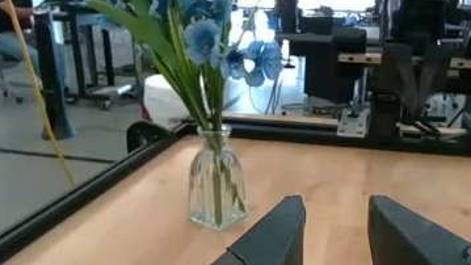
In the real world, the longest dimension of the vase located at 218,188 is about 11.3 cm.
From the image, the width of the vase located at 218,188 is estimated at 6.3 cm.
